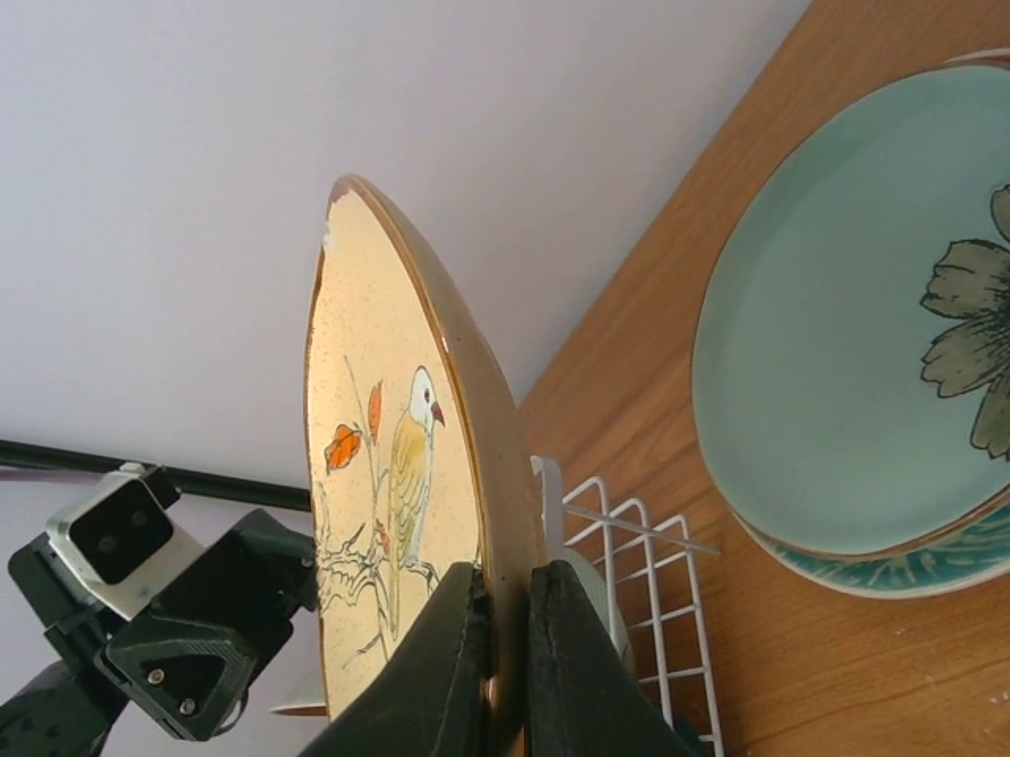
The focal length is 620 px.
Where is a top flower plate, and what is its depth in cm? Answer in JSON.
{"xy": [849, 377], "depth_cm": 26.9}
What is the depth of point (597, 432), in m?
0.527
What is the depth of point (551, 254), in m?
0.556
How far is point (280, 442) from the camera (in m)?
0.846
